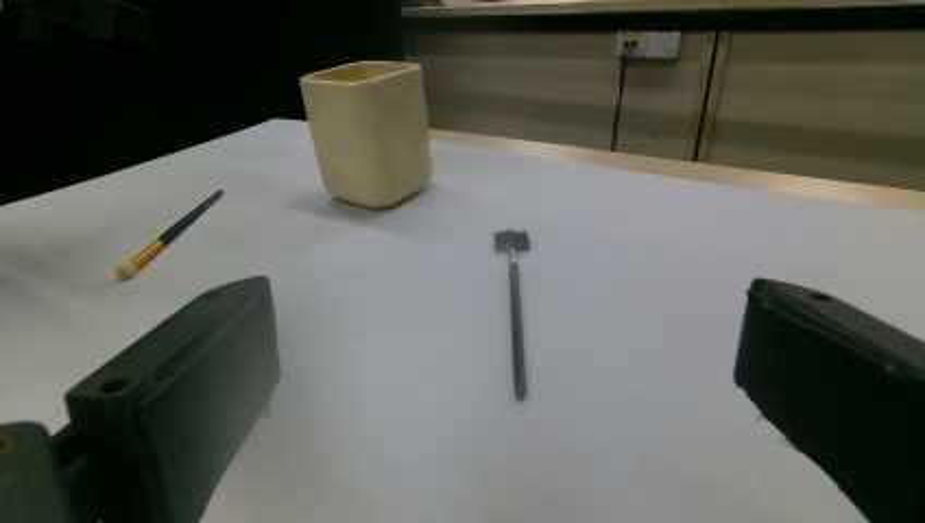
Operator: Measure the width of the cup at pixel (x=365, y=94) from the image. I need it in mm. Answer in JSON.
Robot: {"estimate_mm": 97}
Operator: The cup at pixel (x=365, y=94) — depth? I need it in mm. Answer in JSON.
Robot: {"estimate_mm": 360}
